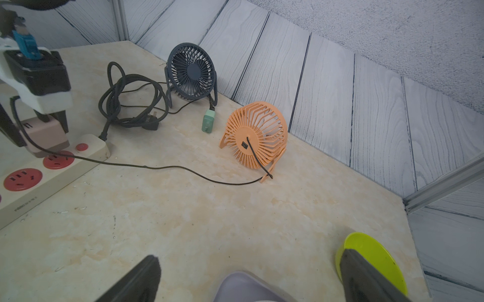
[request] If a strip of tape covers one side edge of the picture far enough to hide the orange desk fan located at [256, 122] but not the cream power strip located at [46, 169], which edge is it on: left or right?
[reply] Right.
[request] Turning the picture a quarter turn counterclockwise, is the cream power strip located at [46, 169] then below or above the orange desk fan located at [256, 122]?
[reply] Below.
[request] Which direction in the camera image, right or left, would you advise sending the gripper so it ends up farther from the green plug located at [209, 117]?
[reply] Right.
